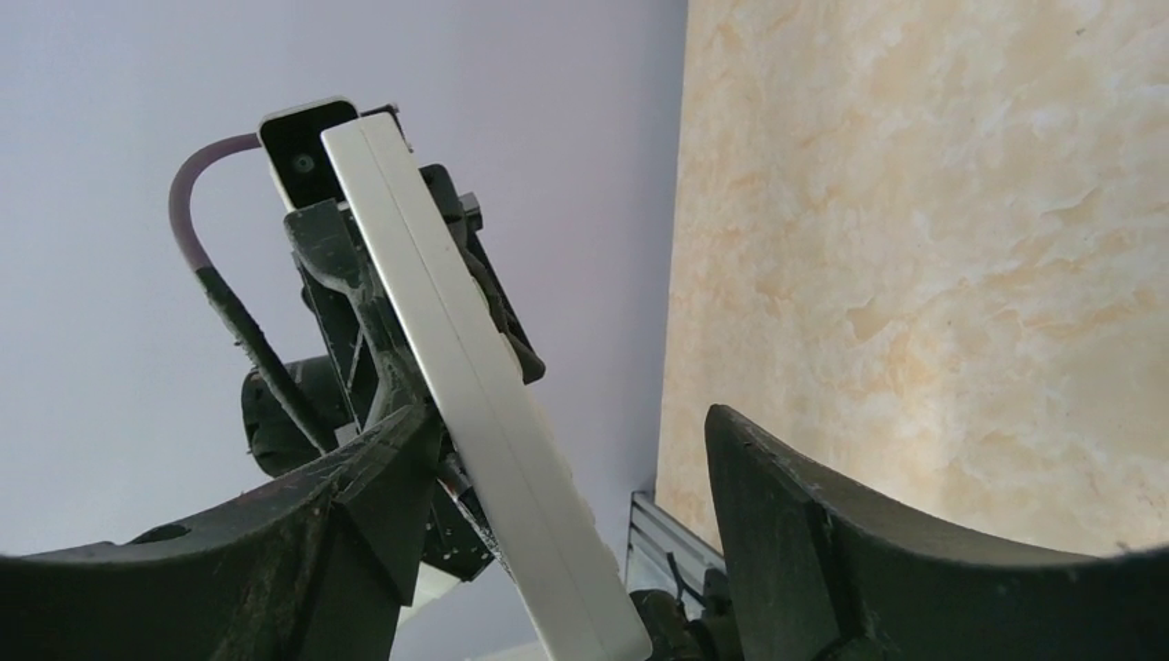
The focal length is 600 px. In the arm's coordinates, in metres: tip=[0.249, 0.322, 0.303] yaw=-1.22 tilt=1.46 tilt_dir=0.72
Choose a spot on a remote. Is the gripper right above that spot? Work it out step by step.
Remote: pixel (469, 400)
Going straight down, the gripper lands: right of the picture
Error right in the picture ≈ 0.014 m, ignoring height (the point only appears left of the landing spot because of the viewpoint)
Error up in the picture ≈ 0.000 m
Picture right, in the arm's axes = (cos(yaw), sin(yaw)) = (cos(-1.22), sin(-1.22)) = (0.344, -0.939)
Picture up, in the arm's axes = (-sin(yaw), cos(yaw)) = (0.939, 0.344)
Move = error right × picture right + error up × picture up = 0.014 × (0.344, -0.939) + 0.000 × (0.939, 0.344) = (0.005, -0.013) m
New position = tip + move = (0.249, 0.322) + (0.005, -0.013) = (0.254, 0.309) m
Distance to move = √(0.005² + (-0.013)²) = 0.014 m
Lined up (within 0.02 m)? 0.014 < 0.02, so yes
